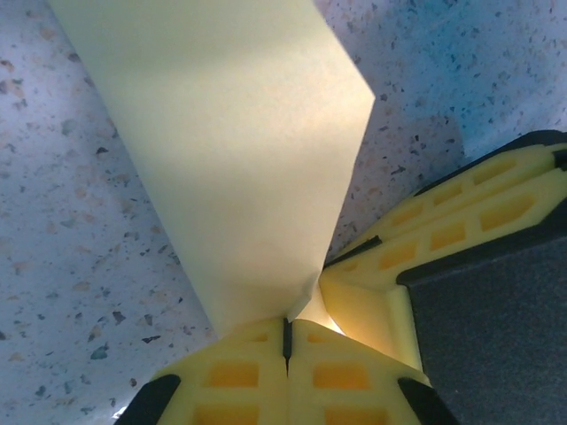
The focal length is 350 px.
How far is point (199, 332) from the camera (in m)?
0.093
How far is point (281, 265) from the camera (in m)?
0.094
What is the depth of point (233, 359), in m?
0.069
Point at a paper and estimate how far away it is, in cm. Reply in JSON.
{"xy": [239, 104], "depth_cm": 8.7}
